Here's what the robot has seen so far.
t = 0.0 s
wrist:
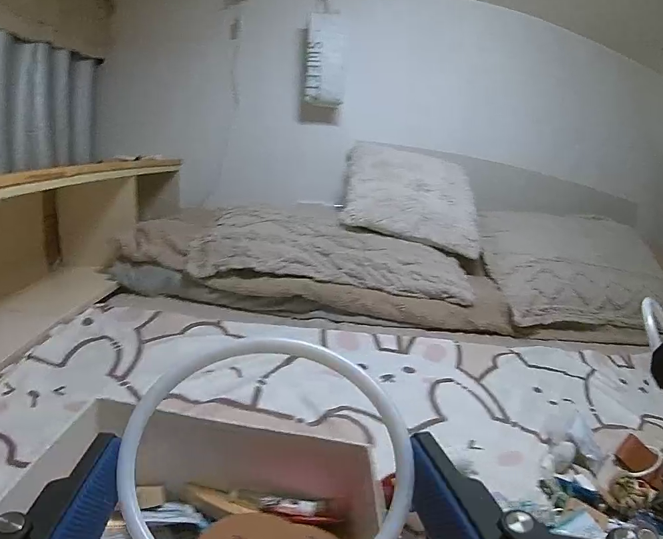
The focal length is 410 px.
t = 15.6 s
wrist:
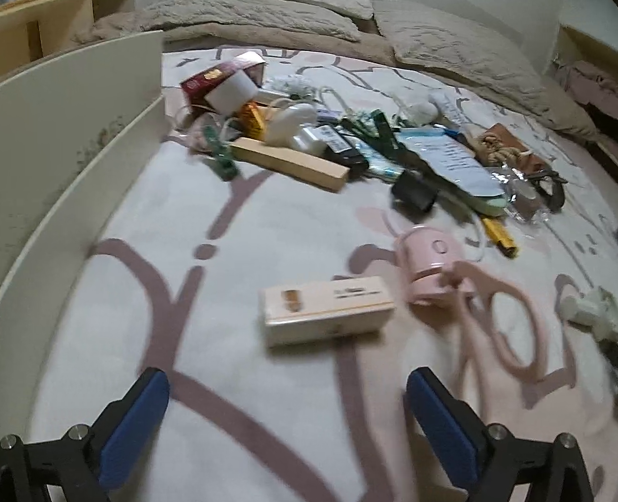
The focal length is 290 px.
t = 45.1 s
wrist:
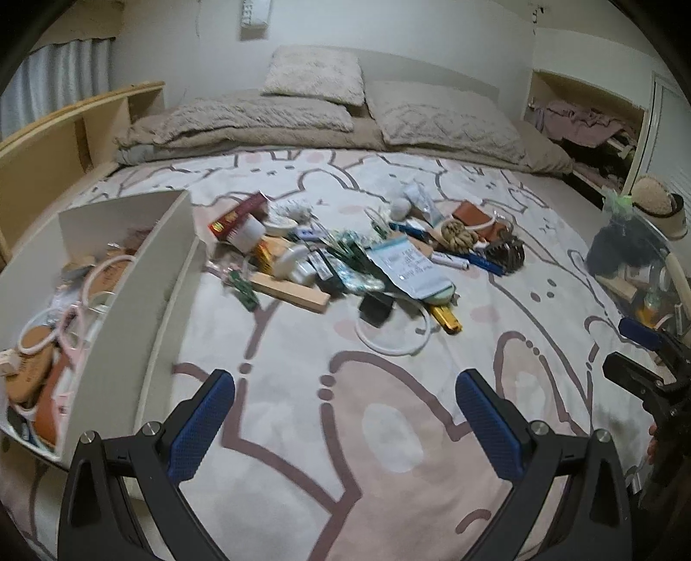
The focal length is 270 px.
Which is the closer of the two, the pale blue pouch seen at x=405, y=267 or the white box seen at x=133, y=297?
the white box
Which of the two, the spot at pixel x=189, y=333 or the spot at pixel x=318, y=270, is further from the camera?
the spot at pixel x=318, y=270
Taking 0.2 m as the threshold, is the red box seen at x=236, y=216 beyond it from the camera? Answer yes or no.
yes
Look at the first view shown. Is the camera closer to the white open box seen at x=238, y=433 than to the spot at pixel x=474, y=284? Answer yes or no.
yes
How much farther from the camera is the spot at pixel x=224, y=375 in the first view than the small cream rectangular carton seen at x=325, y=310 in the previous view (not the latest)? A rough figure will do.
0.50 m
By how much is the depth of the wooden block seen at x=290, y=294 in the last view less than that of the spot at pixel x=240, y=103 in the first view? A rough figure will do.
0.94 m
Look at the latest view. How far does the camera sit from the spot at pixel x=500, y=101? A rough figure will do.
0.99 m
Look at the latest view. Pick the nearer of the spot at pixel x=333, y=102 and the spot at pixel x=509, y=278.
the spot at pixel x=509, y=278
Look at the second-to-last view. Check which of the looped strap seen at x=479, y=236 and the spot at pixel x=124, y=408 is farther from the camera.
the looped strap seen at x=479, y=236
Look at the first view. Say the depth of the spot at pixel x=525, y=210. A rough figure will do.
1.30 m
